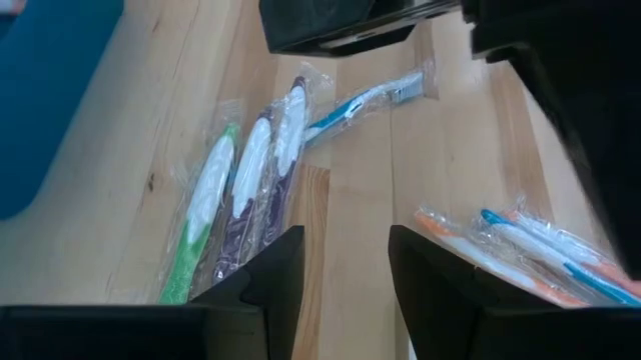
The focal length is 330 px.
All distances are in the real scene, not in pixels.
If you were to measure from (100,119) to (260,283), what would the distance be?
0.581ft

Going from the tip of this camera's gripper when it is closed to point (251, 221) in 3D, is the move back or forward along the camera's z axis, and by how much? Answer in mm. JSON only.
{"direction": "forward", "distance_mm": 61}

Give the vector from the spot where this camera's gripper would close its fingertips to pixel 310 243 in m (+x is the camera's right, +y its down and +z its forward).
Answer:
(-0.017, 0.016, 0.079)

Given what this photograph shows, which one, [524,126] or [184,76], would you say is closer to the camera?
[184,76]

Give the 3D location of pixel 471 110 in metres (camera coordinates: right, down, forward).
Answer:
(0.123, -0.060, 0.266)

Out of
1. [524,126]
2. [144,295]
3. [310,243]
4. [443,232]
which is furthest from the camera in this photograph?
[524,126]

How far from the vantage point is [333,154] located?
0.708 ft

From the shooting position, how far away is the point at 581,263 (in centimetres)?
21.5

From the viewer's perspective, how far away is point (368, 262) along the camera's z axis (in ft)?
0.630

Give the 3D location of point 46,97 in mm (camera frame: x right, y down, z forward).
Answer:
(-131, -41, 152)

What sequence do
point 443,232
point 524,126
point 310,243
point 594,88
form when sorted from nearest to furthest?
1. point 594,88
2. point 310,243
3. point 443,232
4. point 524,126

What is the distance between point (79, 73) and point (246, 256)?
138mm

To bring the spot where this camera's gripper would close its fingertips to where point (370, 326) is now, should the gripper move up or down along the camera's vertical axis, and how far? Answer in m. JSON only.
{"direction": "down", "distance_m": 0.060}

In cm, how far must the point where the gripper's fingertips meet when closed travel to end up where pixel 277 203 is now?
7.6

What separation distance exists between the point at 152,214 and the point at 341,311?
114 mm

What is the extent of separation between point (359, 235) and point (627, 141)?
141 millimetres

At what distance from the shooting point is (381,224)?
0.670ft

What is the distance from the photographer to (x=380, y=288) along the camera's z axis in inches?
7.38

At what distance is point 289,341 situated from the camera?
0.078 metres

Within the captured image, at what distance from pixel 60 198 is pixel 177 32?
13.2 centimetres

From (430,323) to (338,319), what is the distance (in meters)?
0.108

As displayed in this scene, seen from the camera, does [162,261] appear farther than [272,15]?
Yes

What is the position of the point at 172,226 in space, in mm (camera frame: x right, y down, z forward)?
(-80, 23, 172)

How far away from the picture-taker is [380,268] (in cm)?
19.2

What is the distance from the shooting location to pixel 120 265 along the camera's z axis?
0.522 ft

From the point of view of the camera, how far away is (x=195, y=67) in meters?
0.216

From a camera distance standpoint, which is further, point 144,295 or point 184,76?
point 184,76
